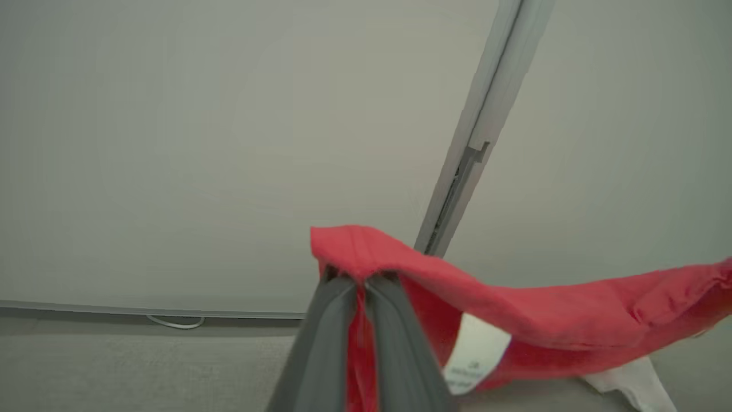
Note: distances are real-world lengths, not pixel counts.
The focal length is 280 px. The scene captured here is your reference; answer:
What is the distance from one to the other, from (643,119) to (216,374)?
28.32 inches

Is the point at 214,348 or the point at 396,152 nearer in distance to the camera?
the point at 214,348

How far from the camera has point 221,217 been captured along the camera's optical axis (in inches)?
17.89

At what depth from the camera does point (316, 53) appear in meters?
0.357

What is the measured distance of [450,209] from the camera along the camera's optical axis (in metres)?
0.512

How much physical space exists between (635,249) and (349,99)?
2.487 feet

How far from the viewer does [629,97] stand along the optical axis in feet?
1.454

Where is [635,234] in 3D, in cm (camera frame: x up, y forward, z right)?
(-3.7, 61.9, 61.2)

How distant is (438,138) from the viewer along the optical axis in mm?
448

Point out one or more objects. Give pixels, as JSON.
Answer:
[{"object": "white care label", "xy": [476, 353]}, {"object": "red-and-white fabric garment", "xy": [532, 323]}]

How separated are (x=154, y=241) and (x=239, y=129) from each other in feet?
0.821

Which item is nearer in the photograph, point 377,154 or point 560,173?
point 377,154

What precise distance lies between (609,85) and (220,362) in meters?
0.639

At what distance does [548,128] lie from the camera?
0.453m

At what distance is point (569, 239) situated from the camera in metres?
0.597

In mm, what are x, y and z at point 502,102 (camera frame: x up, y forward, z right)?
(177, 421, 203)

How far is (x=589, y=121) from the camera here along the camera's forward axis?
1.494 ft

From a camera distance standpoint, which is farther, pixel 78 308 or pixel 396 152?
pixel 78 308
